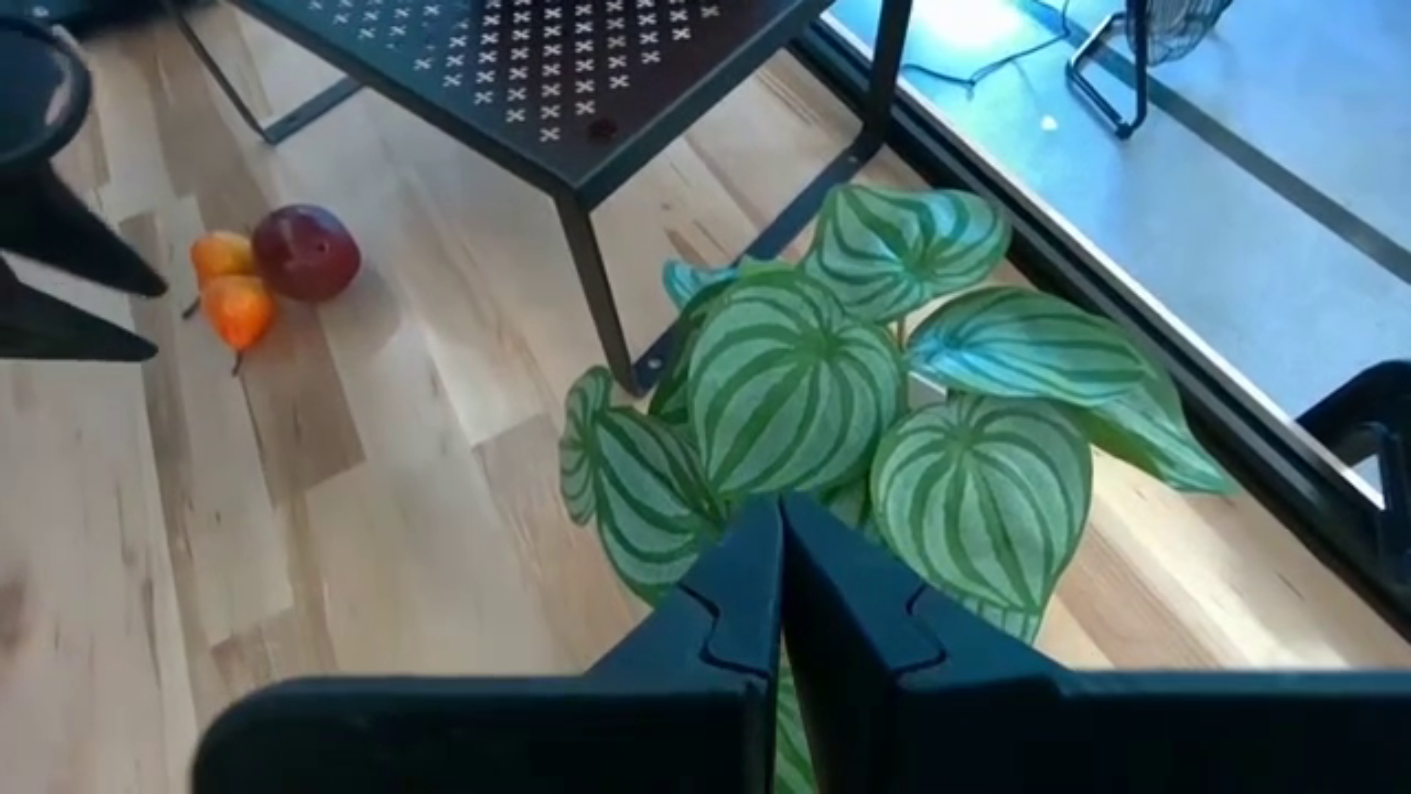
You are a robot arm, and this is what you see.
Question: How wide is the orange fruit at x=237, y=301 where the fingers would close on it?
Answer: Something like 3.4 centimetres.

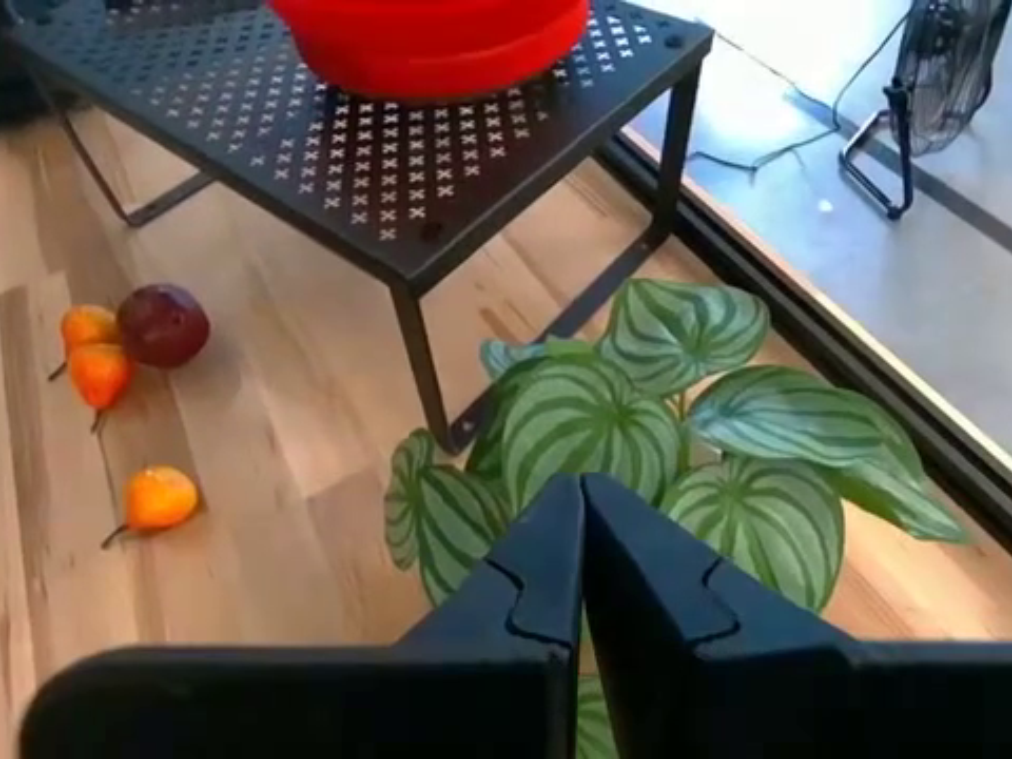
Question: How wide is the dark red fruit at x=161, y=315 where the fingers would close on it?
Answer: Something like 4.7 centimetres.

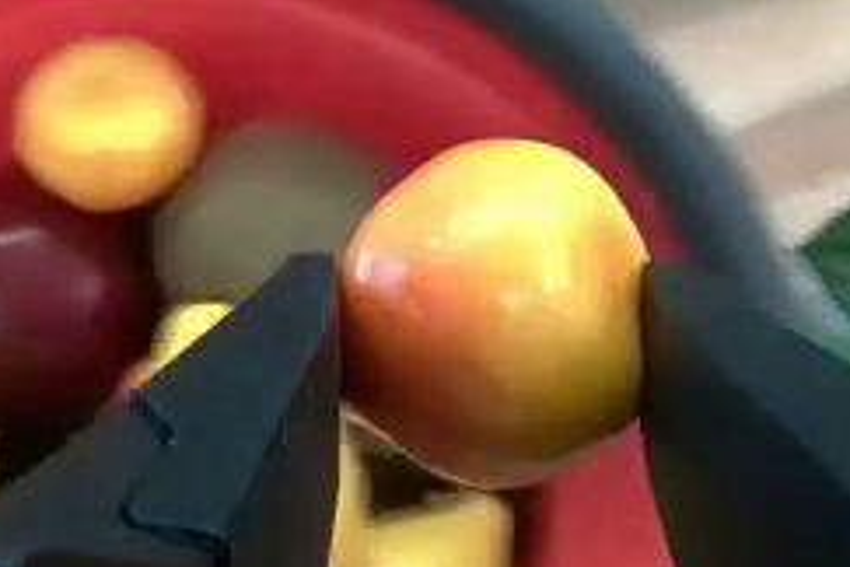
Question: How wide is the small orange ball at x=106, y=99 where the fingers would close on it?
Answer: Something like 3.2 centimetres.

